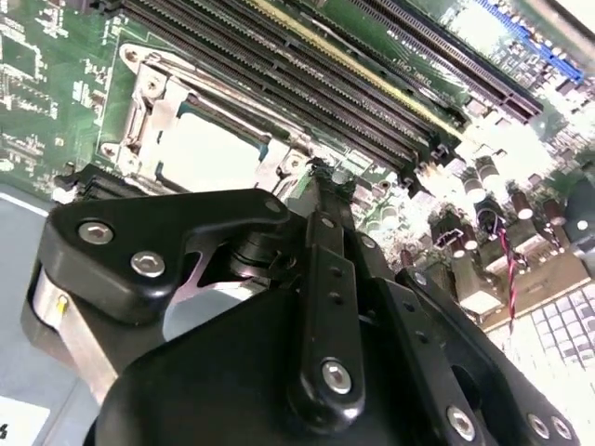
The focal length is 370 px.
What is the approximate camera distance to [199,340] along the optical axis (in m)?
0.065

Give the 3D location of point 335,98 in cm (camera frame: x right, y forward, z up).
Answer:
(1.6, 14.9, 4.9)

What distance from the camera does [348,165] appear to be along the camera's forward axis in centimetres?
17.5

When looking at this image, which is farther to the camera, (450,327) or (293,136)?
(293,136)

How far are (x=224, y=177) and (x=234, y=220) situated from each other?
0.083 meters

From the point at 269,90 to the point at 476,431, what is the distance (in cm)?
13.4

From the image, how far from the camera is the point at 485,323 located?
0.631ft

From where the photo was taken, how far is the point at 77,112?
175 mm

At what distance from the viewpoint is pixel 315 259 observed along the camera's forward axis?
9.2 centimetres

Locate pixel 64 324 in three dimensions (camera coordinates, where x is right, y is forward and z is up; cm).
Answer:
(-4.6, 7.3, -2.1)

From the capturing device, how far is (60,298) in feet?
0.236

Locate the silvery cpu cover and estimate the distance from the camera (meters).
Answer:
[153,98], 0.160 meters

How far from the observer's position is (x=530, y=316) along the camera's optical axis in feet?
0.568

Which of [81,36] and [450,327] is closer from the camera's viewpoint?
[450,327]

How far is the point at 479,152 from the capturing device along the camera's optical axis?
162 millimetres

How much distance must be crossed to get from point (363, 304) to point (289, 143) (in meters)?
0.091

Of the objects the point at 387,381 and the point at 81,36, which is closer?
the point at 387,381
